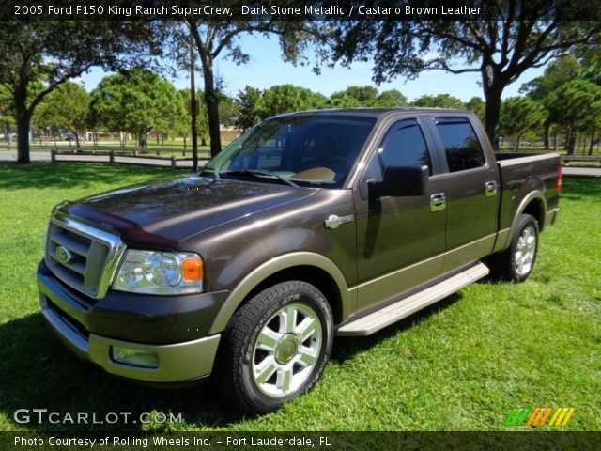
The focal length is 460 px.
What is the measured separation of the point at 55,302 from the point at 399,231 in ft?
7.88

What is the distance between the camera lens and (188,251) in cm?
240

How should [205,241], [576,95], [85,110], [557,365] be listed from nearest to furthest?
1. [205,241]
2. [557,365]
3. [576,95]
4. [85,110]

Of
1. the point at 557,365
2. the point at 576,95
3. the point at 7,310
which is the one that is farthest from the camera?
the point at 576,95

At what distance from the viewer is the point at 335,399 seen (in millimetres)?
3000

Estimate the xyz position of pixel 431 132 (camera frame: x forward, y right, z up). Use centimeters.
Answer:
(397, 114, 81)

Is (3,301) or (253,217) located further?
(3,301)

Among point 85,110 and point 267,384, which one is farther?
point 85,110

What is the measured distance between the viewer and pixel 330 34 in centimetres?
1811

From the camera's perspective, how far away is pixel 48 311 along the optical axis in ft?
10.1

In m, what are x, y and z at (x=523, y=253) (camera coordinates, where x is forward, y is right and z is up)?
(5.25, 2.56, -0.32)

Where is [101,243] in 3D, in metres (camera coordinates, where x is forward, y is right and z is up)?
(2.58, -1.12, -0.10)

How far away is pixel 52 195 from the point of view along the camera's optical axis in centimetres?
1172

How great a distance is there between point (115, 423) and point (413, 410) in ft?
6.02

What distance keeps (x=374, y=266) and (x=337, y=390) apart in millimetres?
893

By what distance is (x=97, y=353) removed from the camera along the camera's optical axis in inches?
98.5

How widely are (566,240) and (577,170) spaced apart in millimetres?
16331

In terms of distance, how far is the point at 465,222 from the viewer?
414 centimetres

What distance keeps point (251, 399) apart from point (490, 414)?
4.96ft

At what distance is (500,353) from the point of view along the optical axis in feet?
11.8

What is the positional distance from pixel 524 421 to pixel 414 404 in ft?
2.18

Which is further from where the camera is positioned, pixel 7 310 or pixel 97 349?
pixel 7 310

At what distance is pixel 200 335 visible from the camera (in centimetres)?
243
